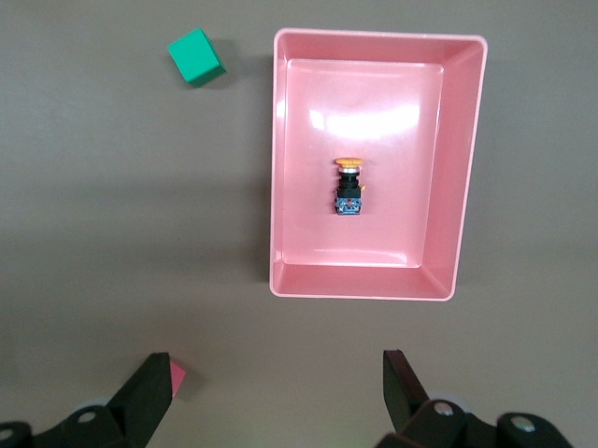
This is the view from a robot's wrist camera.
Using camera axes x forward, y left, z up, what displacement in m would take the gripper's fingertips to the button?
(0.343, -0.076, 0.116)
